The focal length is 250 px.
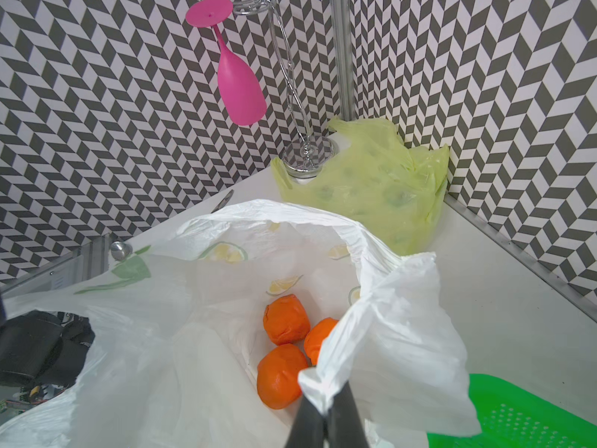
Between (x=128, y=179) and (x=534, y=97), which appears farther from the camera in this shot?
(x=128, y=179)

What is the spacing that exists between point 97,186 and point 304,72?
0.542 meters

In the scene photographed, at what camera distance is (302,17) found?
57.1 cm

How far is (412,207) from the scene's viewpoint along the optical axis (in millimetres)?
489

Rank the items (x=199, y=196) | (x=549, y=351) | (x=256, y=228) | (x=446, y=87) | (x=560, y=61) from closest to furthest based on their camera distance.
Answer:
(x=256, y=228) < (x=560, y=61) < (x=549, y=351) < (x=446, y=87) < (x=199, y=196)

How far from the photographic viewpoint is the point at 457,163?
1.498 feet

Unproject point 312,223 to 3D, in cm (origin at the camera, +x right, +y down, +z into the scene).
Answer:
(1.2, 0.0, 19.5)

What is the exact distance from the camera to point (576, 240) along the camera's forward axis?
321 millimetres

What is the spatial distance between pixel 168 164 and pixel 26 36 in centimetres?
26.4

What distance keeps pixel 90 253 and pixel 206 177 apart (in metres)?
0.321

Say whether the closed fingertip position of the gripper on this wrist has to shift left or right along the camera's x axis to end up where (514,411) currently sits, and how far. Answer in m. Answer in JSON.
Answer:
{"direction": "right", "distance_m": 0.212}

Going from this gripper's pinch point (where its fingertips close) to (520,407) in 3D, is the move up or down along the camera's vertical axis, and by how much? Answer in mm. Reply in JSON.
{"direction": "down", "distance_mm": 117}

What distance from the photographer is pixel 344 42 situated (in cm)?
61.9

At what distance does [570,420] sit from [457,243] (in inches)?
11.16

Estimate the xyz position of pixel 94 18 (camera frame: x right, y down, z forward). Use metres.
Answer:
(-0.329, -0.309, 0.436)

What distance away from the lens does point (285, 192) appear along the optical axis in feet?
1.952

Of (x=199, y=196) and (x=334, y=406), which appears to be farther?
(x=199, y=196)

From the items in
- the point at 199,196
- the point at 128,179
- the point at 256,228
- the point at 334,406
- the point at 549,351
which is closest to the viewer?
the point at 334,406

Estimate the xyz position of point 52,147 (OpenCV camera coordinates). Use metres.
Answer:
(-0.473, -0.136, 0.512)

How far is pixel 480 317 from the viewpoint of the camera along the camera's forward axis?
37.2 cm

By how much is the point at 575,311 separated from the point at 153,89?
2.657 feet

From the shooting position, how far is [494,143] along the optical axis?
1.222 feet

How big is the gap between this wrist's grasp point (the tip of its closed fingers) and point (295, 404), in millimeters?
258

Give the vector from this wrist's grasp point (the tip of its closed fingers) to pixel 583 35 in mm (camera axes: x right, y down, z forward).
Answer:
(282, -234, 153)

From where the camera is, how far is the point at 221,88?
474 millimetres

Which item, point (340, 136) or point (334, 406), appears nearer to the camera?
point (334, 406)

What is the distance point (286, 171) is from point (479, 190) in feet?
1.375
